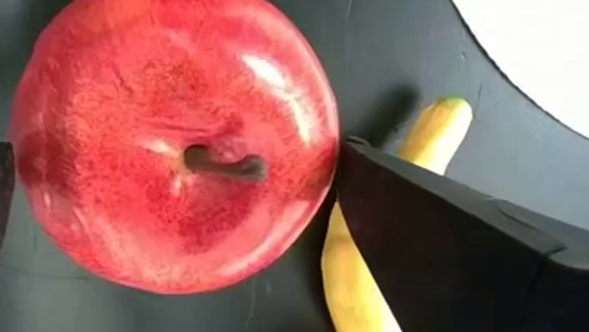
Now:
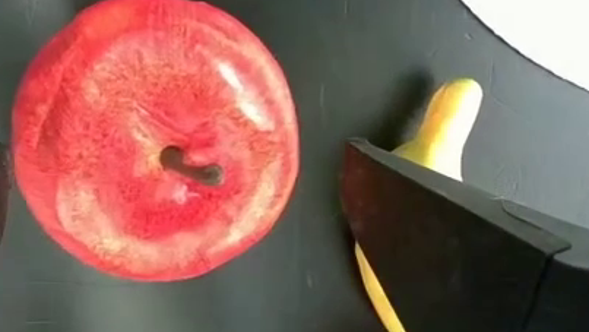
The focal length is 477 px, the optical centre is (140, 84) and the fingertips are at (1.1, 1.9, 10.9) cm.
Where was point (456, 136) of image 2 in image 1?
[442, 155]
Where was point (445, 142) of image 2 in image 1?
[430, 159]
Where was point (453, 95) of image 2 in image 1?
[444, 114]
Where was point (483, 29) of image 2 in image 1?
[477, 51]
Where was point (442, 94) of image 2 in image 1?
[431, 111]
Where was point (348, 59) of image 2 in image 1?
[342, 64]
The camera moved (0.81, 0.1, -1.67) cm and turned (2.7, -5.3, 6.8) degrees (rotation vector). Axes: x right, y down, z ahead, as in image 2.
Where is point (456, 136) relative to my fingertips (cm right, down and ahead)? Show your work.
Match in image 1: (442, 155)
Lens distortion: small
Without the rotation = (442, 155) rotated by (-2.7, 5.3, -6.8) degrees = (518, 142)
Parallax in x = 518 - 456 = 62 px
Pixels from centre = 518 - 140 = 378 px
Depth = (focal length * move right - pixels from centre * move ahead) / parallax = (477 * 0.81 - 378 * (-1.67)) / 62 = (386.37 - (-631.26)) / 62 = 1017.63 / 62 = 16.4 cm
Right of the camera: about 11.0 cm
Down from the camera: about 1.8 cm
From the fingertips = (right, down, depth) - fingertips = (11.0, 1.8, 16.4) - (1.1, 1.9, 10.9) = (9.9, -0.1, 5.5) cm
Between the fingers? no
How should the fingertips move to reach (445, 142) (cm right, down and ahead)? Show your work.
Match in image 1: (430, 159)
Lens distortion: small
Without the rotation = (430, 159) rotated by (-2.7, 5.3, -6.8) degrees = (506, 148)
Parallax in x = 506 - 445 = 61 px
Pixels from centre = 506 - 140 = 366 px
Depth = (focal length * move right - pixels from centre * move ahead) / parallax = (477 * 0.81 - 366 * (-1.67)) / 61 = (386.37 - (-611.22)) / 61 = 997.59 / 61 = 16.4 cm
Right of the camera = (x - centre x) * depth / focal length = (445 - 140) * 16.4 / 477 = 10.5 cm
Down from the camera = (y - centre y) * depth / focal length = (142 - 84) * 16.4 / 477 = 2.0 cm
From the fingertips = (right, down, depth) - fingertips = (10.5, 2.0, 16.4) - (1.1, 1.9, 10.9) = (9.4, 0.1, 5.5) cm
Between the fingers? no
